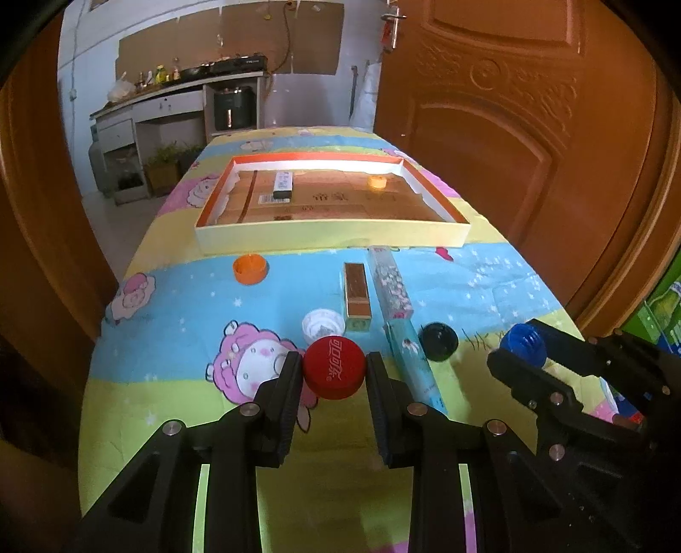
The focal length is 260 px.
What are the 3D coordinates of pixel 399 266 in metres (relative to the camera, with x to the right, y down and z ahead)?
(0.062, -0.025, 0.255)

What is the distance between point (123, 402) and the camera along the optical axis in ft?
0.424

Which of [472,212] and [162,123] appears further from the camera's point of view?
[162,123]

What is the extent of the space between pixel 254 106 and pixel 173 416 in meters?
1.730

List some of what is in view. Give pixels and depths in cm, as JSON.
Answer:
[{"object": "gold box", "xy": [356, 296], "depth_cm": 20.2}]

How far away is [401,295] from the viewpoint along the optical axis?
20.5 cm

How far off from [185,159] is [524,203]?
5.906 feet

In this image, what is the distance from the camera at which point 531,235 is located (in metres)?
0.495

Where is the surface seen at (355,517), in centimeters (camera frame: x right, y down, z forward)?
(1.1, 12.7, 10.7)

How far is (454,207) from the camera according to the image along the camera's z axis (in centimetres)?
30.1

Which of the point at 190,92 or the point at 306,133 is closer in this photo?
the point at 306,133

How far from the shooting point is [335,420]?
0.151 metres

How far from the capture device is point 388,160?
0.422 metres

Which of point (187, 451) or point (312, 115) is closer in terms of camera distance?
point (187, 451)

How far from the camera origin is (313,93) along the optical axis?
61.87 inches

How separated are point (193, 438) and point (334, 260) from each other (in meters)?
0.207

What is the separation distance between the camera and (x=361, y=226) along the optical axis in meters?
0.251

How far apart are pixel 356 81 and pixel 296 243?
199.8cm
